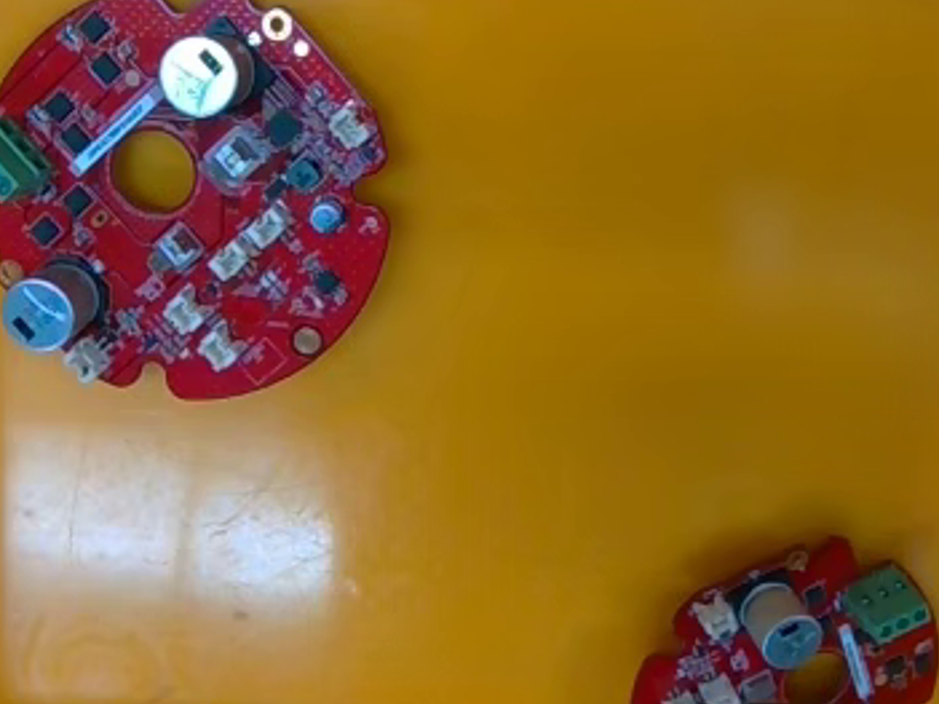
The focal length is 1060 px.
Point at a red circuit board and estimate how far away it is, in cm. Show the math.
Location: (290, 303)
Edge pixels: (35, 41), (338, 336)
Size in pixels = √((338 - 35)² + (336 - 41)²) = 423 px
Real size ≈ 9.1 cm
Depth = focal length × real size / size in pixels = 1060 × 9.1 / 423 = 22.8 cm
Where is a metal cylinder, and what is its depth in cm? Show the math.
Location: (777, 619)
Edge pixels: (754, 590), (804, 659)
Size in pixels = √((804 - 754)² + (659 - 590)²) = 85 px
Real size ≈ 2.0 cm
Depth = focal length × real size / size in pixels = 1060 × 2.0 / 85 = 24.9 cm
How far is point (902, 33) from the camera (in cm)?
23.1
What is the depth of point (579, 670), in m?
0.29
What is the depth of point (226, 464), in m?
0.27
